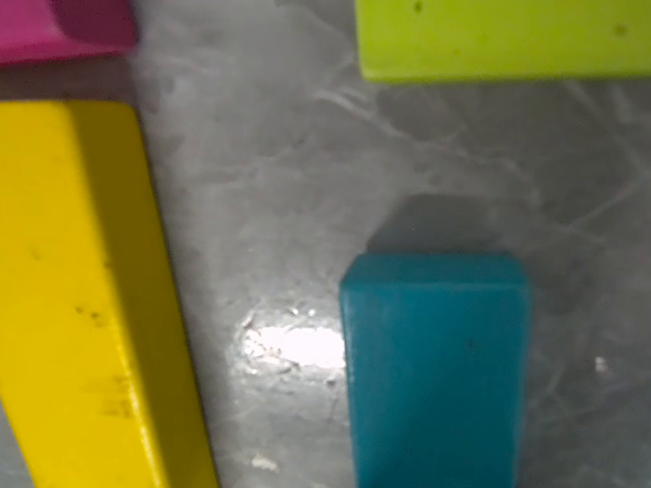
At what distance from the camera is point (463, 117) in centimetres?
6.7

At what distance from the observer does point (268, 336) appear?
8.9 cm

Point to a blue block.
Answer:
(433,384)

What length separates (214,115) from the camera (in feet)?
0.264

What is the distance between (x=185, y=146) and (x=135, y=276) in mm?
23

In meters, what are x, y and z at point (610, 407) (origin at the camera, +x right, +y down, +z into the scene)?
(0.055, 0.030, 0.071)

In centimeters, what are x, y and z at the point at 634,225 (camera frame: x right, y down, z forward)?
(5.2, -0.3, 6.2)

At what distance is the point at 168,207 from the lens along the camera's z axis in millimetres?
88

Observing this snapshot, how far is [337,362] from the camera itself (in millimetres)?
86

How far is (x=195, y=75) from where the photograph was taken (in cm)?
8.0

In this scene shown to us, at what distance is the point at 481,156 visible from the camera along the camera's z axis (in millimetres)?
68

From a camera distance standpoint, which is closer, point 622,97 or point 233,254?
point 622,97

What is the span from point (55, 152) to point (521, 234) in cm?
7.4

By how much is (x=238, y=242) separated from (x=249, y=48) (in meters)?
0.031

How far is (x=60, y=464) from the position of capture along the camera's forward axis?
0.311ft

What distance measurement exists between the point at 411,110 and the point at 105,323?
63mm
